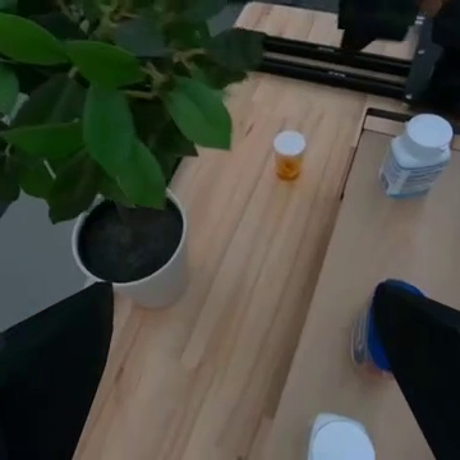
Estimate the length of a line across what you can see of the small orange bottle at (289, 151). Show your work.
Actual size ≈ 7.3 cm
Edges: (289, 130), (289, 179)
Size in the image = 179 - 130 = 49 px
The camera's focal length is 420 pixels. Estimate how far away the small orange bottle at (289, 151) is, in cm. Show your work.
Distance = focal length * actual size / size in the image = 420 * 7.3 / 49 = 62.6 cm
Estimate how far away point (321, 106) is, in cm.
69.5
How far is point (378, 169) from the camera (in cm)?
45.1
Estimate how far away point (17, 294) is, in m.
1.546
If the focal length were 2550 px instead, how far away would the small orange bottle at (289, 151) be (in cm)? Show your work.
Distance = focal length * actual size / size in the image = 2550 * 7.3 / 49 = 379.9 cm
